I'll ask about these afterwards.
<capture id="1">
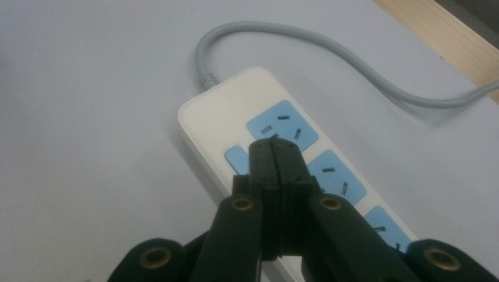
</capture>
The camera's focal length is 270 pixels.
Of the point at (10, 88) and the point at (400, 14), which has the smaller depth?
The point at (10, 88)
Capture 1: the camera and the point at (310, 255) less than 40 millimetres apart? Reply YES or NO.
NO
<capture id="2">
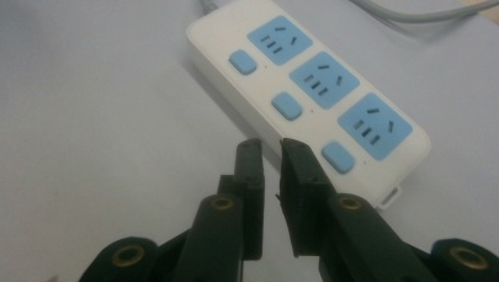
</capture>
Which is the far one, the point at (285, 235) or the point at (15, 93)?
The point at (15, 93)
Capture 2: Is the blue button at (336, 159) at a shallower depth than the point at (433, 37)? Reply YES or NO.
YES
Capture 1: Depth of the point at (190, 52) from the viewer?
219 millimetres
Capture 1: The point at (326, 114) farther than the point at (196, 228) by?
45 millimetres
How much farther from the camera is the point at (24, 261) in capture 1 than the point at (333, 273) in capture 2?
81 millimetres
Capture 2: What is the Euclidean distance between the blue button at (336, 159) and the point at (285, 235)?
56 millimetres
